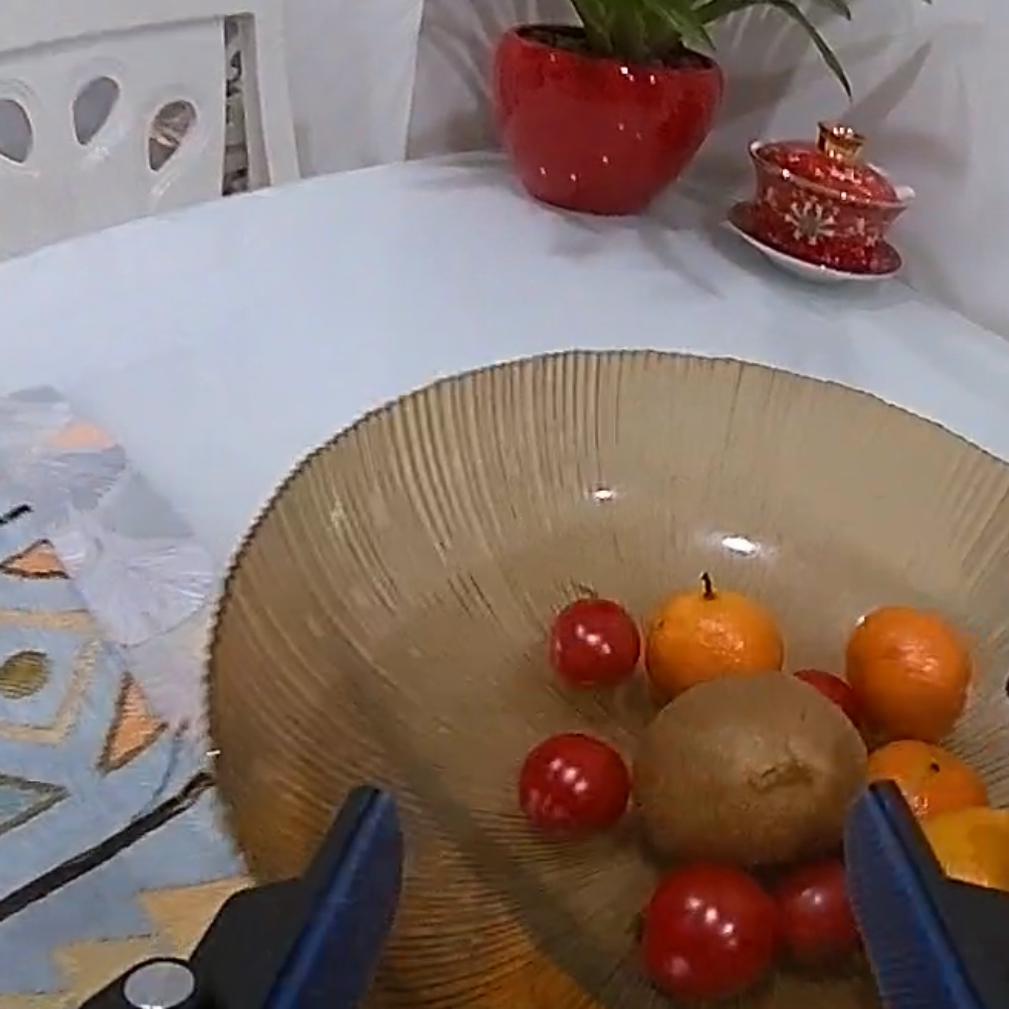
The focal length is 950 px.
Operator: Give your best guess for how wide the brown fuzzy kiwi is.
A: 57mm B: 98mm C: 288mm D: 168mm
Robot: A
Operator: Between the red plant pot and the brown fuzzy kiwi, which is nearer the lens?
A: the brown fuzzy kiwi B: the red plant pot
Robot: A
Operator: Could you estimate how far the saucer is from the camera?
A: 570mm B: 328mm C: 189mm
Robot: A
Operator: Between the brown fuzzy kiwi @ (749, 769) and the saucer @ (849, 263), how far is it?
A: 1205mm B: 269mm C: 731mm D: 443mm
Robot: D
